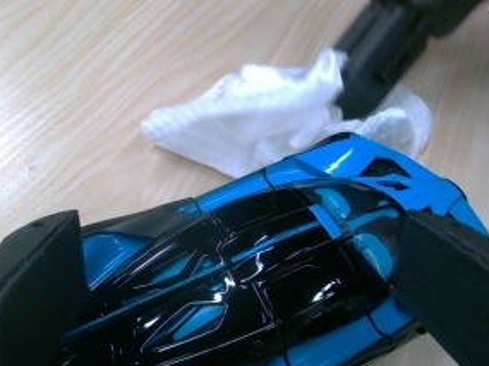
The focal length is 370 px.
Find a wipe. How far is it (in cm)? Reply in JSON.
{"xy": [266, 112], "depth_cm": 13.8}
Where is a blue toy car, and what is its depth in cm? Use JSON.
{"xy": [242, 308], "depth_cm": 8.8}
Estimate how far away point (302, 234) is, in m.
0.10
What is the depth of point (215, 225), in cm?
10.5
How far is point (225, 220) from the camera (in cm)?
10.6
